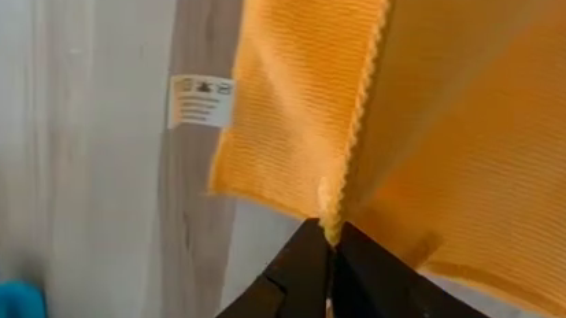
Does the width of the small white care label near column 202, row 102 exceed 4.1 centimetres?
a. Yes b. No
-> b
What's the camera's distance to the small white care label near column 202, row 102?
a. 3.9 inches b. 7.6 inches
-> b
